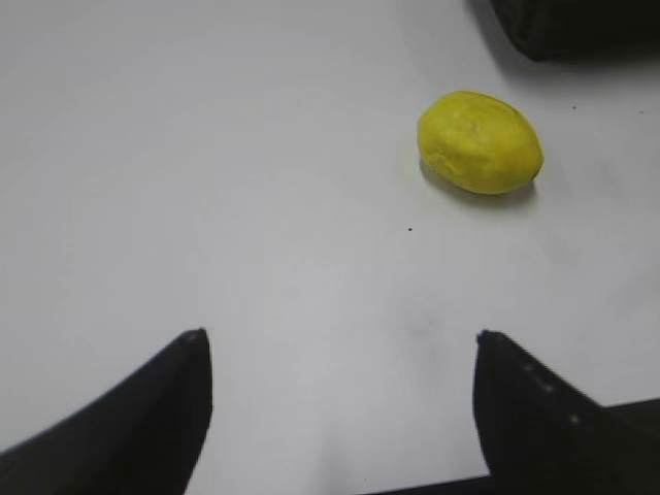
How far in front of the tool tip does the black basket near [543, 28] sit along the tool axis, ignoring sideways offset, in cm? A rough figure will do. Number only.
29
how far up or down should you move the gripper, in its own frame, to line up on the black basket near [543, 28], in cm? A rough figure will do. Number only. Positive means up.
8
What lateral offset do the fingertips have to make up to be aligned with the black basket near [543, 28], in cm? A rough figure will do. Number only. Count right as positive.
15
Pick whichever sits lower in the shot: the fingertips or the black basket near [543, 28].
the fingertips
